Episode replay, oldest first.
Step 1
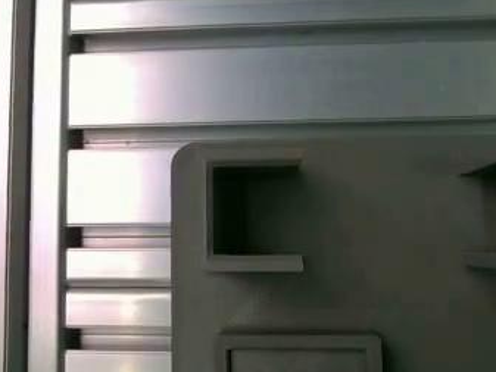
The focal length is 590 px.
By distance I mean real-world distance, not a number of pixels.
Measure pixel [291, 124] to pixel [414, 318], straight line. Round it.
9 cm
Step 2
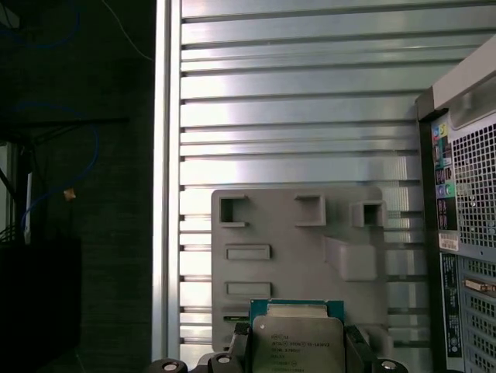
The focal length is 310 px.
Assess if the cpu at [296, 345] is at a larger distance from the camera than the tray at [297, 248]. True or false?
false
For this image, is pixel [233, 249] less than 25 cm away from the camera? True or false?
false
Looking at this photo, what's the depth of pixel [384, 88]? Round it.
40 cm
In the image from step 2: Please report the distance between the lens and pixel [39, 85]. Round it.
144 cm
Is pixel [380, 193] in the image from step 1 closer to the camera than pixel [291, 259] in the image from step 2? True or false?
true
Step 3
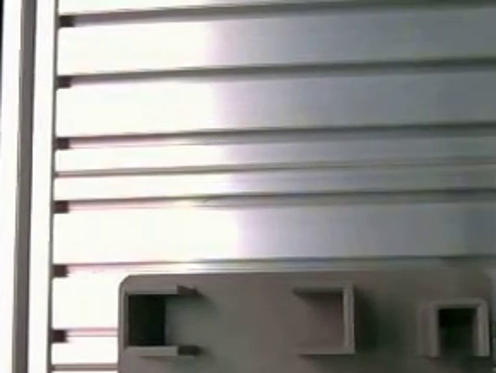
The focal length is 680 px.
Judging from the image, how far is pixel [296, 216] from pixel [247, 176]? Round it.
4 cm
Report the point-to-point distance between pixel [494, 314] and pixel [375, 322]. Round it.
7 cm
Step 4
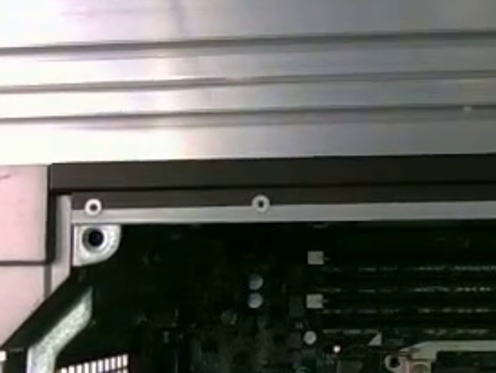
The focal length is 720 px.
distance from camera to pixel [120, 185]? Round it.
21 cm
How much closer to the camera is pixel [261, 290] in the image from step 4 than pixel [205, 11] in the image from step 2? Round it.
9 cm
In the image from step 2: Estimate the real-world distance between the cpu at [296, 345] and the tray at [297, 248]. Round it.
24 cm
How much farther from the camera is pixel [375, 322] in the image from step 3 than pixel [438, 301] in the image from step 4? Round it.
5 cm
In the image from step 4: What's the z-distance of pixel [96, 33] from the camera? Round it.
41 cm
